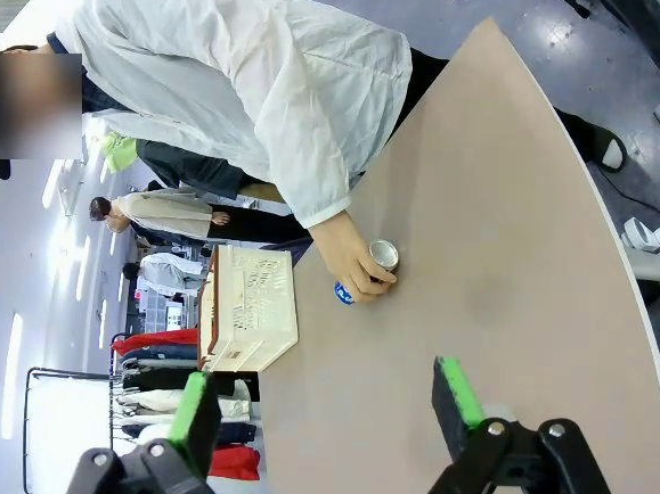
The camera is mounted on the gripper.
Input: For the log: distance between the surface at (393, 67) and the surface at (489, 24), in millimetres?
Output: 321 mm
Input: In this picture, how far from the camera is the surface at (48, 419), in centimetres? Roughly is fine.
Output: 221 cm
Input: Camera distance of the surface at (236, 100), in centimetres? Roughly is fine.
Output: 71 cm
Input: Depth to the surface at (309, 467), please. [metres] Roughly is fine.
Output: 0.85 m
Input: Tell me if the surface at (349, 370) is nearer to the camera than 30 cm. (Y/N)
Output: N
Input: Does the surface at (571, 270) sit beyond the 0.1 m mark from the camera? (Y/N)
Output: Y
